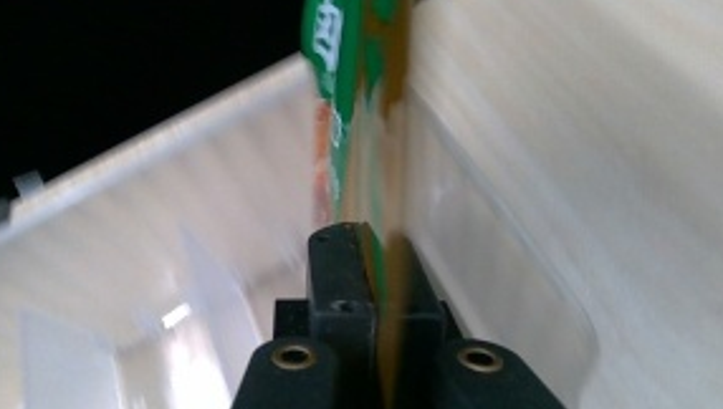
Looking at this photo, what's the depth of point column 605, row 397?
(A) 43.8 cm
(B) 20.9 cm
=> B
If I'm looking through this camera, how far away is the bin near column 79, row 276?
(A) 9.9 cm
(B) 46.3 cm
(C) 100.2 cm
(D) 21.4 cm
=> D
How far is point column 650, row 382 from me, looking through this camera?
(A) 9.5 cm
(B) 21.0 cm
=> B
What distance separates point column 236, row 271 from the camera?
(A) 25.4 cm
(B) 17.2 cm
=> A
For point column 618, row 172 and point column 18, row 29, whose distance to the camera is larger?
(A) point column 18, row 29
(B) point column 618, row 172
=> A
